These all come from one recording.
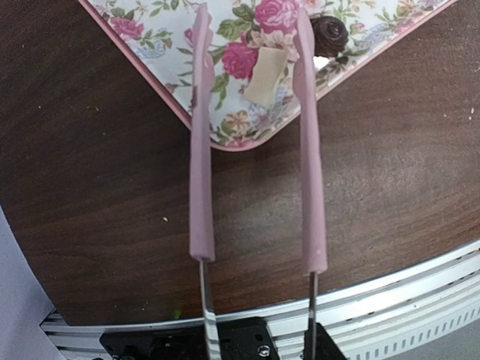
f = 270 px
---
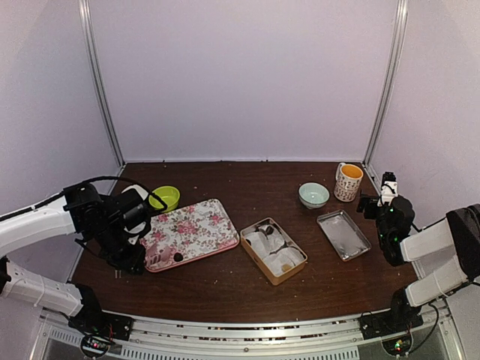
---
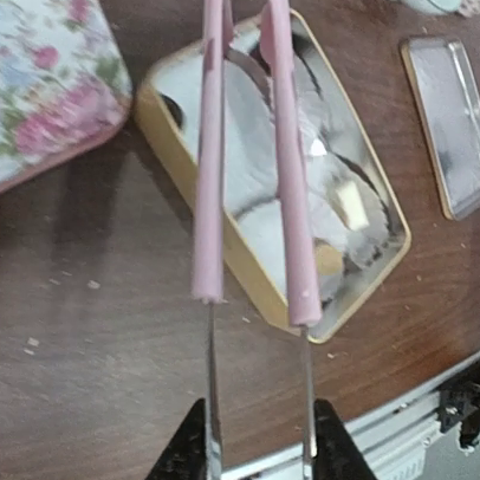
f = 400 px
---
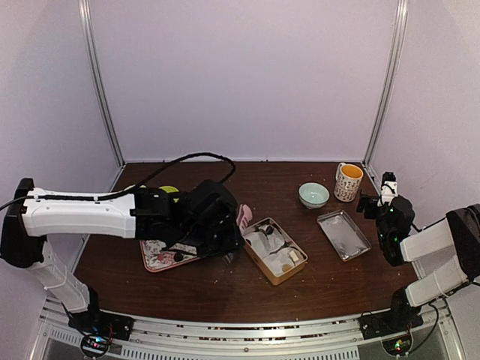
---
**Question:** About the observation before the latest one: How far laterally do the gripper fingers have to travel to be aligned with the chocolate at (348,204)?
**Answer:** Estimate: 6.4 centimetres right.

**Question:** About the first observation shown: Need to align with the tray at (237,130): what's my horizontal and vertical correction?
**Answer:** Correction is 1.6 centimetres left and 5.7 centimetres up.

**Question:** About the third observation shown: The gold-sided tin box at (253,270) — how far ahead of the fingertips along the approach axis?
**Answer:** Roughly 13.3 centimetres ahead of the tips.

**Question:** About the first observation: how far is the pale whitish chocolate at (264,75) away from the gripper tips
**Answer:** It's 13.2 centimetres.

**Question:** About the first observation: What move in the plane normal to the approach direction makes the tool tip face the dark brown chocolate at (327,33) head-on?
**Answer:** 3.9 centimetres right and 12.0 centimetres up should do it.

